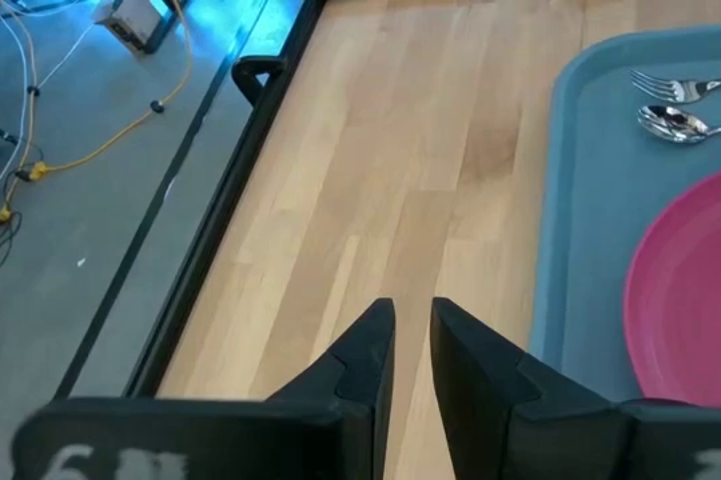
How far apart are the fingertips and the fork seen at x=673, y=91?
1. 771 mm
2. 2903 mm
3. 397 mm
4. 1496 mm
3.
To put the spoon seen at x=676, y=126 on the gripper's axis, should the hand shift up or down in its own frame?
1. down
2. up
2.
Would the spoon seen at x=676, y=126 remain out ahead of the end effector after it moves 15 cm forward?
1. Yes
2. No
1.
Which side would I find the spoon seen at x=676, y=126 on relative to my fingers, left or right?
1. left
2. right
2.
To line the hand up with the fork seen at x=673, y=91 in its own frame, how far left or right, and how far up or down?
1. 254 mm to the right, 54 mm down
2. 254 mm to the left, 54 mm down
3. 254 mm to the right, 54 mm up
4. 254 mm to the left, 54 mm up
3.
